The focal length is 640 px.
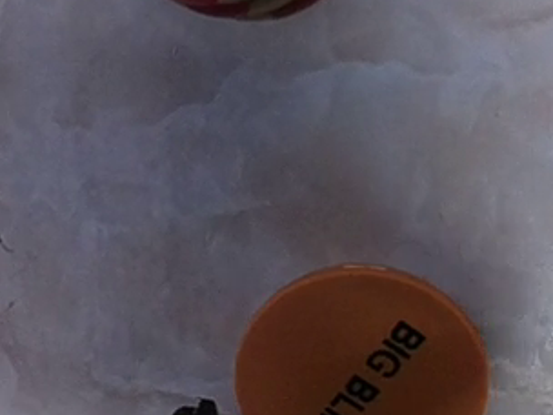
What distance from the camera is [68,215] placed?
5.00 inches

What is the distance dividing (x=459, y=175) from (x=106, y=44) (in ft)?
0.233

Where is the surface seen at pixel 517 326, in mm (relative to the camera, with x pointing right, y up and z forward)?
(45, -24, 116)

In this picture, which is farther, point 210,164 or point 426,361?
point 210,164

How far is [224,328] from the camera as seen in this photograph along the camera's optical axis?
0.125 metres

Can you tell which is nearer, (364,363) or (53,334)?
(364,363)

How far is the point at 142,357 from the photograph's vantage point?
0.130 meters

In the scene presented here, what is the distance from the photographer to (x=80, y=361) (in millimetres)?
133

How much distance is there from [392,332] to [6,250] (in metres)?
0.083

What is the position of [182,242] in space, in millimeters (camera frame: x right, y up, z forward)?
(-18, -7, 124)

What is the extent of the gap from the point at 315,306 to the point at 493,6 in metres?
0.061

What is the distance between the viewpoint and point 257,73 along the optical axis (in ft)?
0.377

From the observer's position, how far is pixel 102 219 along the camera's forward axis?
0.412 ft

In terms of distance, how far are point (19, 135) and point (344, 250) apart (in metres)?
0.070

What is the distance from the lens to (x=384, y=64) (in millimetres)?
111

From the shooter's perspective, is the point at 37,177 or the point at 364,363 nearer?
the point at 364,363

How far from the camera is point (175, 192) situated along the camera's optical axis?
0.400 ft

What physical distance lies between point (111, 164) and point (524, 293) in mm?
83

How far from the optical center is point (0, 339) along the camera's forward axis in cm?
13.6

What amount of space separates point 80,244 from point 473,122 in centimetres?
8.0

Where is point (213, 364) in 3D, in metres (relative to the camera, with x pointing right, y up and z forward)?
(-0.013, -0.032, 0.128)
